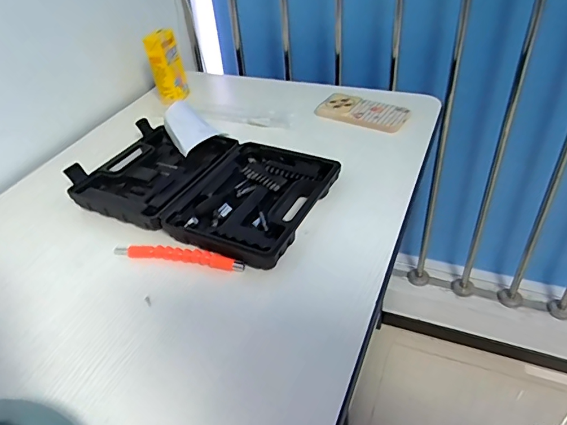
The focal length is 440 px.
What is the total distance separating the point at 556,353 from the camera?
1197 millimetres

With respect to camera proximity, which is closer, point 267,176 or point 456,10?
point 267,176

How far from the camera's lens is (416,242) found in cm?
131.6

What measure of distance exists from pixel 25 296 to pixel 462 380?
1.119 metres

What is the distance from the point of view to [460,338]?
130.0cm

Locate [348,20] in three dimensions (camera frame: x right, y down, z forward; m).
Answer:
(0.141, -0.419, 0.950)

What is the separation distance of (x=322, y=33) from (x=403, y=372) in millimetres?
934

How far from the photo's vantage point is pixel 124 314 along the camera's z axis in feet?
1.601

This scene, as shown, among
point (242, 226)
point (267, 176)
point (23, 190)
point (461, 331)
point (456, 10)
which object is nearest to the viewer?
point (242, 226)

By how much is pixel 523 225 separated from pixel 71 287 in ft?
3.776

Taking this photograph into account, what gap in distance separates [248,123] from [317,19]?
0.336 meters

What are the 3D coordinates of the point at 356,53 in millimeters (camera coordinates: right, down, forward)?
(167, -362, 997)

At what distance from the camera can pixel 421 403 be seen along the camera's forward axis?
1.188 metres

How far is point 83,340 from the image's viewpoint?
466 millimetres

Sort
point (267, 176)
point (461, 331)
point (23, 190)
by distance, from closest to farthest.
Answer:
point (267, 176)
point (23, 190)
point (461, 331)

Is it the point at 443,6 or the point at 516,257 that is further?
the point at 516,257

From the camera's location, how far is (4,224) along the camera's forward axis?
0.671 meters

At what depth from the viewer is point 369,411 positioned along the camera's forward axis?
1.166 m

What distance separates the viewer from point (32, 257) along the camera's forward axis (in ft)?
1.923

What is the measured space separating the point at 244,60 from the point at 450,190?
2.142 ft

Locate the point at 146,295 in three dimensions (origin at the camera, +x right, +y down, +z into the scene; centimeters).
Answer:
(-15.6, 9.4, 50.6)

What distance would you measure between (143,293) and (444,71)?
85.5cm

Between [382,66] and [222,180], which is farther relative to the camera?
[382,66]
